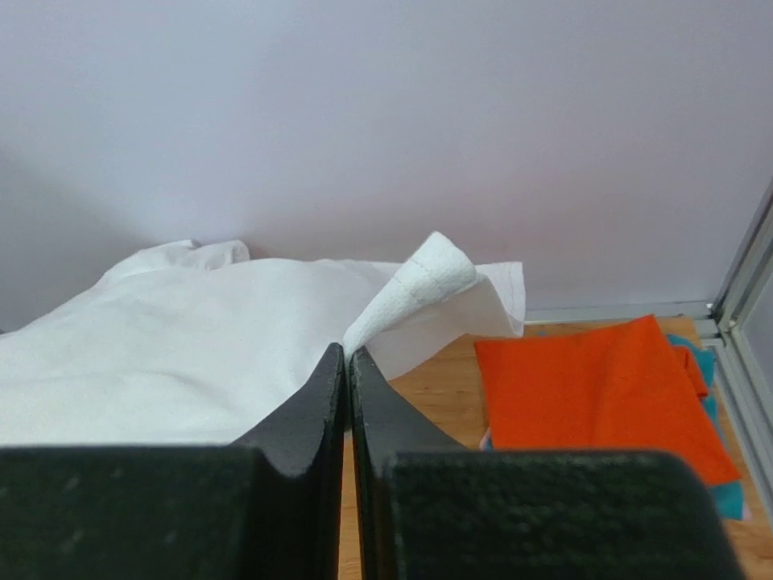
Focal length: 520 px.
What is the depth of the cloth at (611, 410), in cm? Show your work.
Physical size ≈ 20.0 cm
Endpoints: (491, 429), (697, 398)
Size in the image = √((697 - 491)² + (429 - 398)²) = 208 px
Distance from the camera = focal length · physical size / size in the image = 520 · 20.0 / 208 = 50.0 cm
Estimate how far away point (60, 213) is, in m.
0.681
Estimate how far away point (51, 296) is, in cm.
83.5
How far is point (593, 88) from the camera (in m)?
0.474
